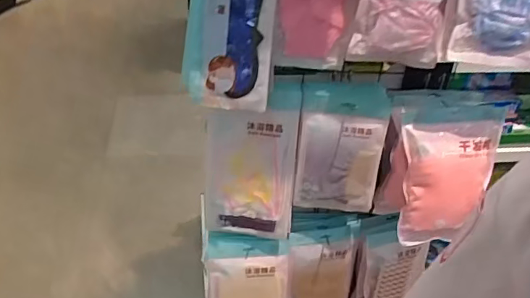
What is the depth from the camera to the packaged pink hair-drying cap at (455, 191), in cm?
78.9
